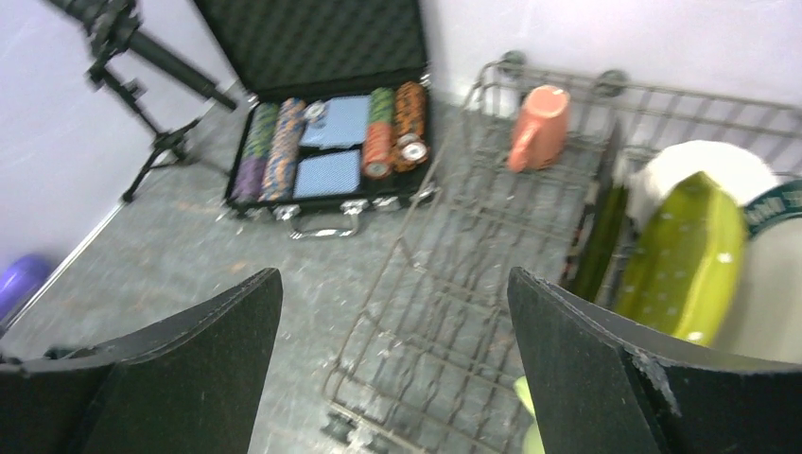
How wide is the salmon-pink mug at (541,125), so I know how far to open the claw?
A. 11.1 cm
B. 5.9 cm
B. 5.9 cm
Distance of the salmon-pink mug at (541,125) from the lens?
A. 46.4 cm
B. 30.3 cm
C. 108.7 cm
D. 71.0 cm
A. 46.4 cm
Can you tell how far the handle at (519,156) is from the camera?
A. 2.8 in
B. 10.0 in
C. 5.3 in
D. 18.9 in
D. 18.9 in
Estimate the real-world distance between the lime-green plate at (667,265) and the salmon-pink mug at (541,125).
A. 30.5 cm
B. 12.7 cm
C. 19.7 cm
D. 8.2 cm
C. 19.7 cm
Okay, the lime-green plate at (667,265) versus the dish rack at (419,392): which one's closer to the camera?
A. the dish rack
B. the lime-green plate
B. the lime-green plate
